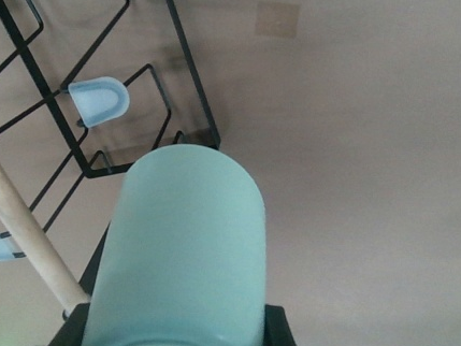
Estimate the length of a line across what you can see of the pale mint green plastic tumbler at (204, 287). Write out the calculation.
Real span ≈ 5.4 cm
Opposite edges: (96, 284), (265, 290)
Span in pixels = sqrt((265 - 96)^2 + (290 - 284)^2) = 169 px
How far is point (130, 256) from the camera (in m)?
0.130
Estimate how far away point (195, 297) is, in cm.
11.6
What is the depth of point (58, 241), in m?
0.451
